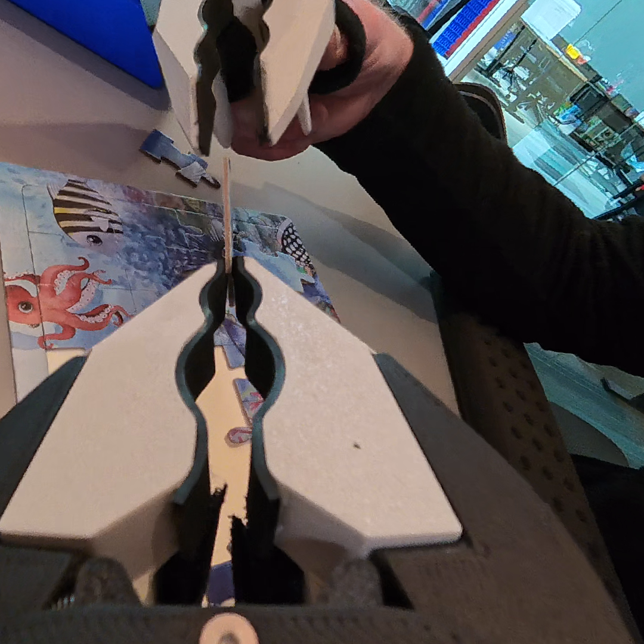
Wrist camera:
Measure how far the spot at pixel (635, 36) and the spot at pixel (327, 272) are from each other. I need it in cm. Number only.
425.6
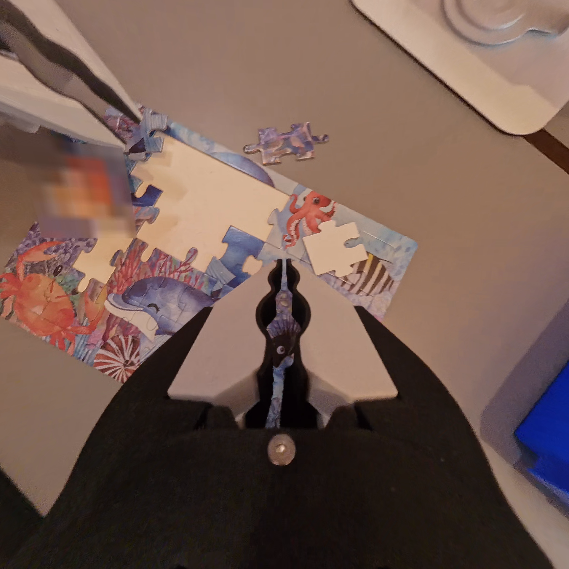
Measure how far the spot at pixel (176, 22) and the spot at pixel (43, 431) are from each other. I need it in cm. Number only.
37.7
